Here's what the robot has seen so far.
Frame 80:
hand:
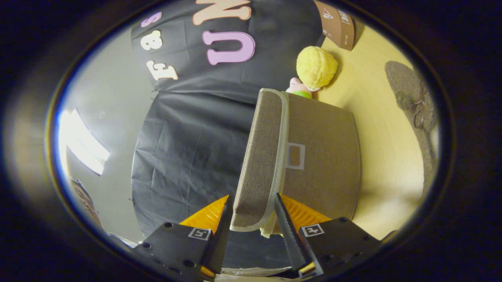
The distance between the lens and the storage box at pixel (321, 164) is 0.163m.
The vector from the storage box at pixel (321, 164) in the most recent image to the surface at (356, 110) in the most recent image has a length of 0.181m.
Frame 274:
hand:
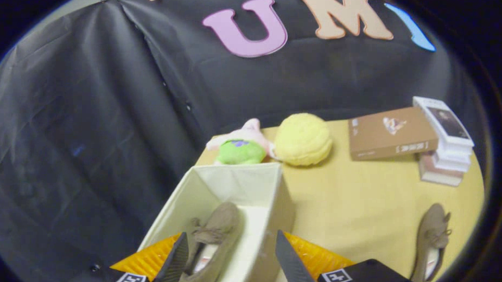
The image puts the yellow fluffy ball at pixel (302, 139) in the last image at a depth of 0.427m.
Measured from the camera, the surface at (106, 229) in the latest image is 0.475m away.
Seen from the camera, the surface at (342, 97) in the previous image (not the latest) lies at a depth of 0.252m.
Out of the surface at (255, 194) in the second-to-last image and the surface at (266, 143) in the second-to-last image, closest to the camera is the surface at (255, 194) in the second-to-last image.
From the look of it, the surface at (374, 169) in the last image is 0.374m from the camera.
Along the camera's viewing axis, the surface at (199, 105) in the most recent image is 0.814m out.
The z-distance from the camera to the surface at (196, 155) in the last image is 0.876m.
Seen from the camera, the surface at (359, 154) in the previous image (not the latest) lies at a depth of 0.185m.
